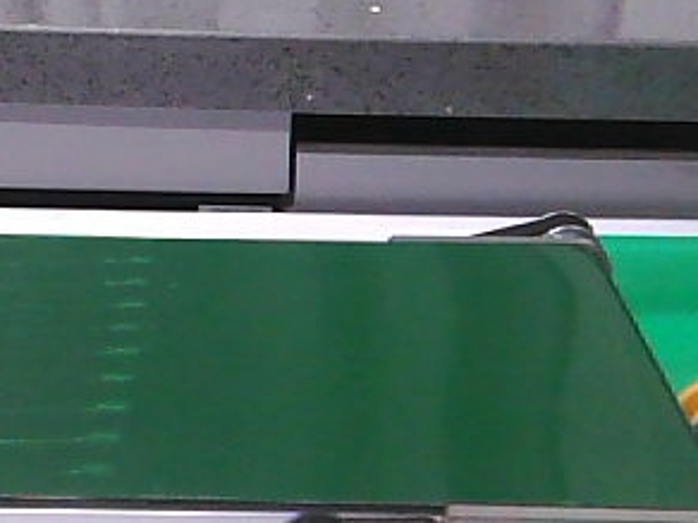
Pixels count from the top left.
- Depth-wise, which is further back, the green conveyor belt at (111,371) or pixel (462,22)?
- Pixel (462,22)
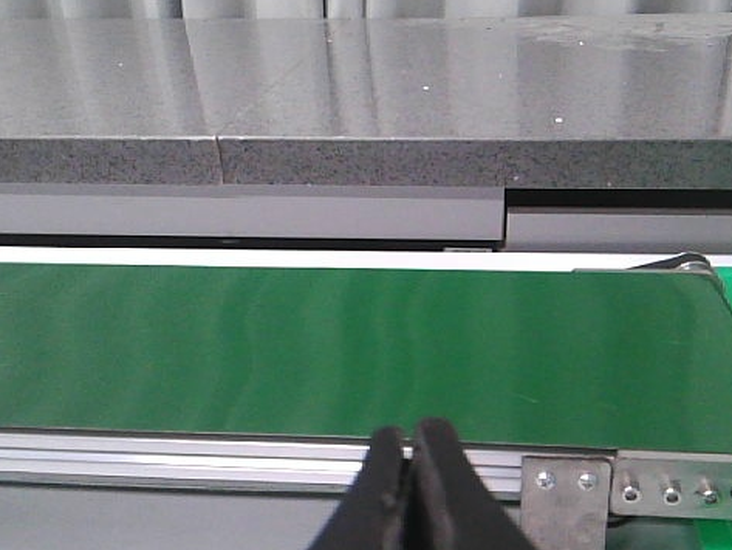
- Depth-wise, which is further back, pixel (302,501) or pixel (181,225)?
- Pixel (181,225)
